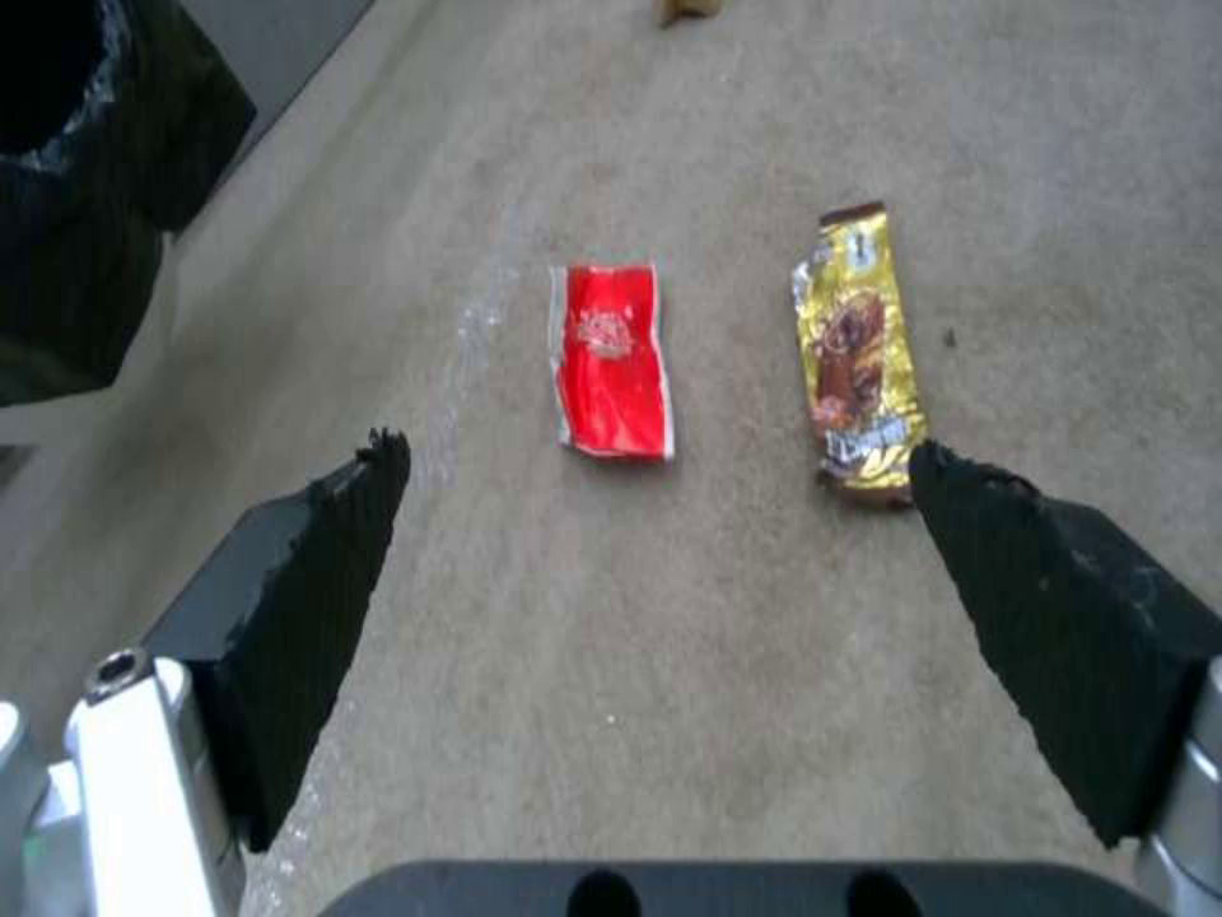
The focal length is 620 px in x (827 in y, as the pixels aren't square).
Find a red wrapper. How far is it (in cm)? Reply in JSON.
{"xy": [614, 361], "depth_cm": 46.2}
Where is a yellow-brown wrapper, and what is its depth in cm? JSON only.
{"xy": [856, 357], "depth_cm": 44.4}
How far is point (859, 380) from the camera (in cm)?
43.4
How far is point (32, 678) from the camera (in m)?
0.51
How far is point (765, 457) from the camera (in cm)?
43.5
